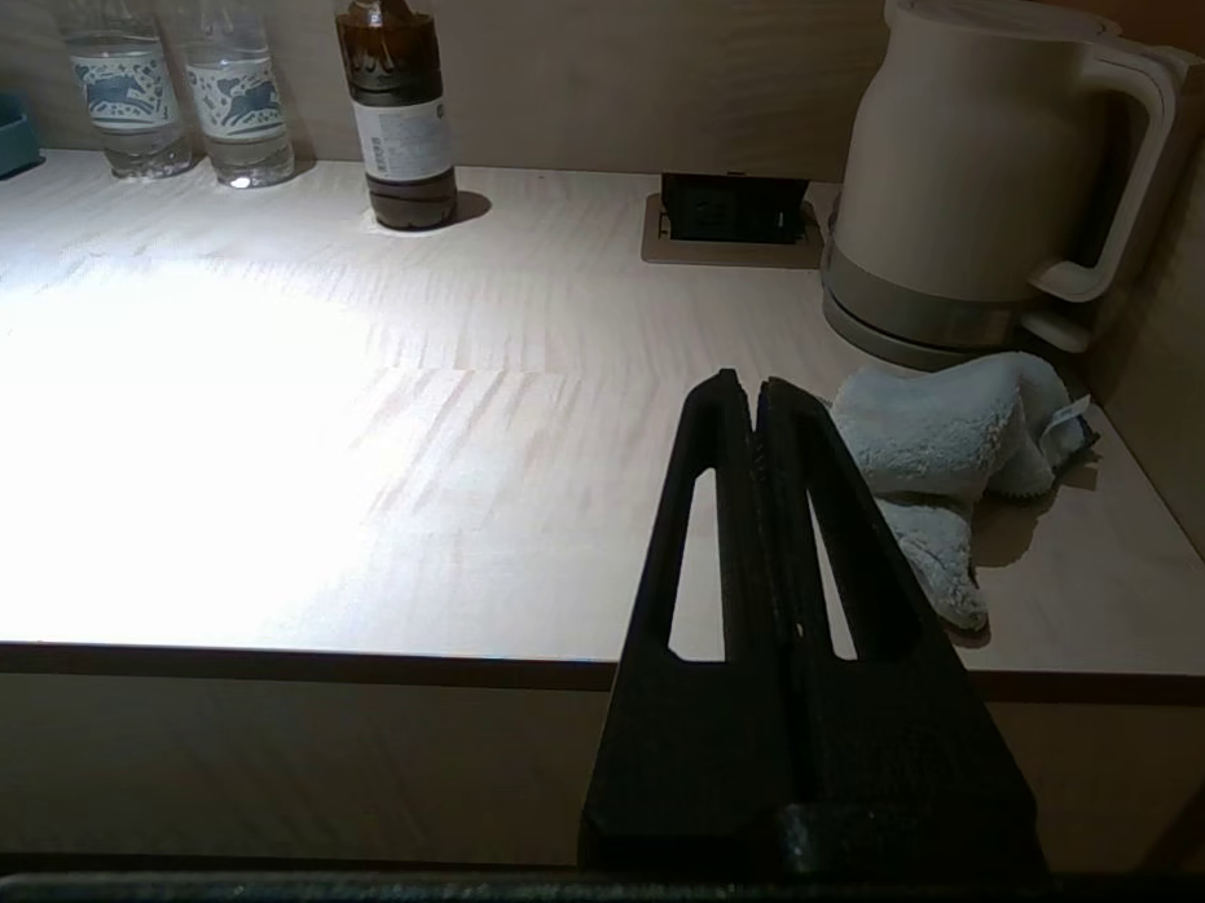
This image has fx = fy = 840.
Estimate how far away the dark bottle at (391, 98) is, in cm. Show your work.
Actual size: about 6.0 cm
Opposite edges: (354, 105), (441, 89)
Size in pixels = sqrt((441 - 354)^2 + (105 - 89)^2) = 88 px
Distance from the camera = focal length * actual size / size in pixels = 840 * 6.0 / 88 = 57.3 cm
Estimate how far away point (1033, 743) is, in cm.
35.4
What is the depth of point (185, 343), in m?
0.491
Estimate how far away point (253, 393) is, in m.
0.455
